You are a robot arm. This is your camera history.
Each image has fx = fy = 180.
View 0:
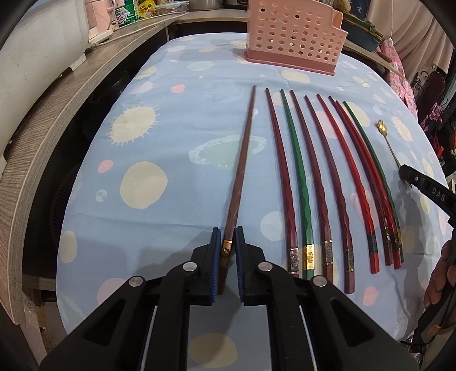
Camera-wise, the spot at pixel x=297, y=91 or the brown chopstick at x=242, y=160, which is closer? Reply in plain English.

The brown chopstick at x=242, y=160 is in front.

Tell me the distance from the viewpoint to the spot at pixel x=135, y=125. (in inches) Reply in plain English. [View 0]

Roughly 7.2 in from the viewpoint.

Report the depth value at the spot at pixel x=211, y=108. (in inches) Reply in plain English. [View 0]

Depth: 7.6 in.

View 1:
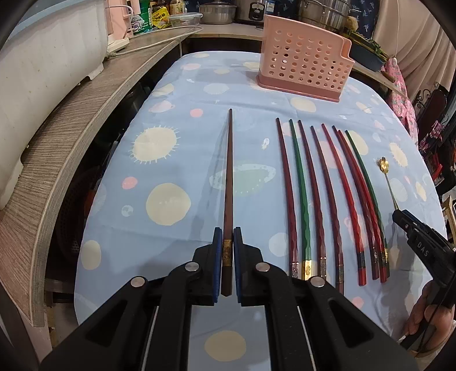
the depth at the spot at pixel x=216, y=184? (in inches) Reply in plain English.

Estimated at 7.4 in.

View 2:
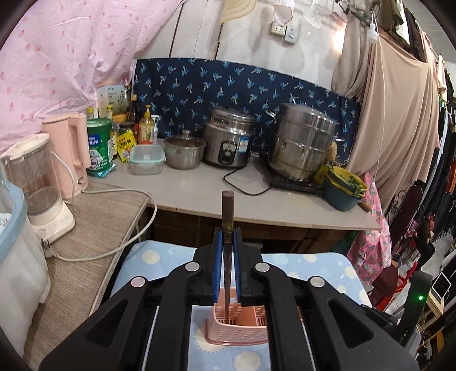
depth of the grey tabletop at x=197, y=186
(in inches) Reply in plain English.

Estimated at 25.9 in.

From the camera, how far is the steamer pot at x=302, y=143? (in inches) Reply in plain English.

About 26.3 in.

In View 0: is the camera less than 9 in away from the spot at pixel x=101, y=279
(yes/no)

yes

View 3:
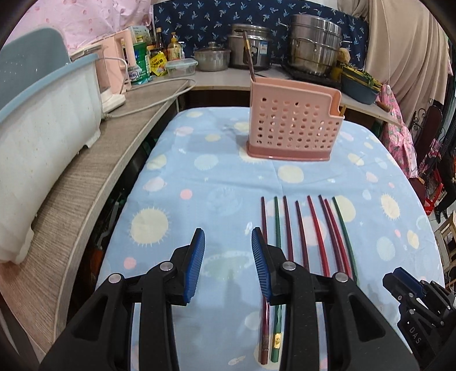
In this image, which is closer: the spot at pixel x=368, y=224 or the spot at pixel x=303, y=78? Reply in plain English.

Looks like the spot at pixel x=368, y=224.

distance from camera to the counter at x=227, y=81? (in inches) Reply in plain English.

24.2 in or so.

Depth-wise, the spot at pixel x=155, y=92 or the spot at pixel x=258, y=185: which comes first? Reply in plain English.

Looks like the spot at pixel x=258, y=185.

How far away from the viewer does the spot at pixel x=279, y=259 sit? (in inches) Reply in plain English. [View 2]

18.0 in, roughly.

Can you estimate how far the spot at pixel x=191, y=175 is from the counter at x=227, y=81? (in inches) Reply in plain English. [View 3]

19.8 in or so.

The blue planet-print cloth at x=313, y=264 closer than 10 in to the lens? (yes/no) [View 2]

no

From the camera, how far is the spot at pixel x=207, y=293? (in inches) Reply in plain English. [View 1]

Depth: 2.4 in.

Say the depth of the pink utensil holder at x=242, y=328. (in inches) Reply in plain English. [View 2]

Roughly 6.9 in.

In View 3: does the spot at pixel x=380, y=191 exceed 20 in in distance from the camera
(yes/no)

no

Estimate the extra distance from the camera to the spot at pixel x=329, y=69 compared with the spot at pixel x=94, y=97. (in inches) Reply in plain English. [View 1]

Roughly 2.5 in farther from the camera.

